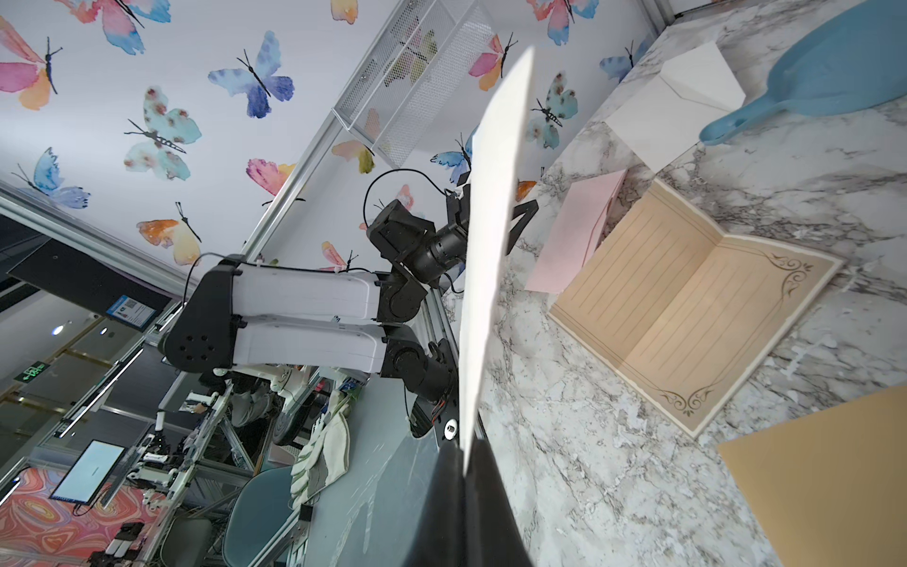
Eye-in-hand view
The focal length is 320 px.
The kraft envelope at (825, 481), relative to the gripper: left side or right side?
To grasp the kraft envelope at (825, 481), the jaws have to slide right.
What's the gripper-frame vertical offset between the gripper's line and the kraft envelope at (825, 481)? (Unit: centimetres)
To line the gripper up with the kraft envelope at (825, 481) in its own frame, it must move 12.3 cm down.
